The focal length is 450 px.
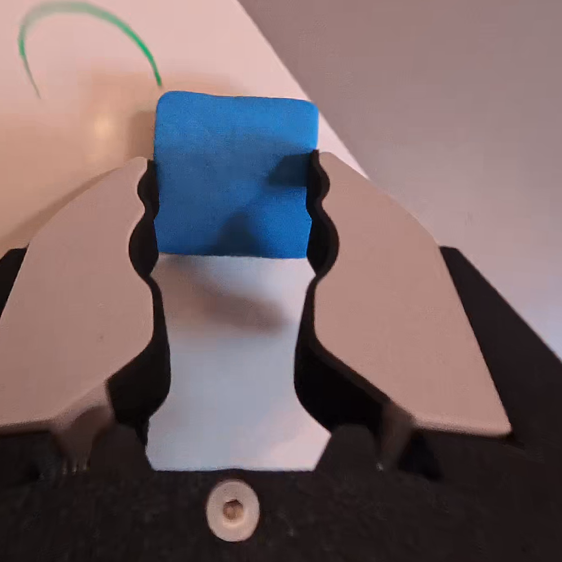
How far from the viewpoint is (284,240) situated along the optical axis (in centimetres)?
13.8

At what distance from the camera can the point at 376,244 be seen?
9.6 centimetres

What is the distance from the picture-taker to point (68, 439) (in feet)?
0.217

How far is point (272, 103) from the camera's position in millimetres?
128

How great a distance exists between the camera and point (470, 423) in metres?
0.070

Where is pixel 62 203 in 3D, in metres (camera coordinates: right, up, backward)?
(-0.075, 0.028, -0.145)

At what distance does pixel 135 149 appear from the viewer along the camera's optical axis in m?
0.147

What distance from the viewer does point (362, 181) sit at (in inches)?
4.49

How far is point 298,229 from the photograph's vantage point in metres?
0.138

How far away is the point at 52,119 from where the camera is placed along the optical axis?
14.0 centimetres

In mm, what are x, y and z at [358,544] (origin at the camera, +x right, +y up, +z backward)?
(7, -26, -55)
